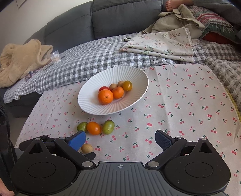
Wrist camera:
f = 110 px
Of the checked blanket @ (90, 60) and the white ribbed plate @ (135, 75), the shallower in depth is the white ribbed plate.
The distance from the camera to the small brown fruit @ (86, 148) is 9 inches.
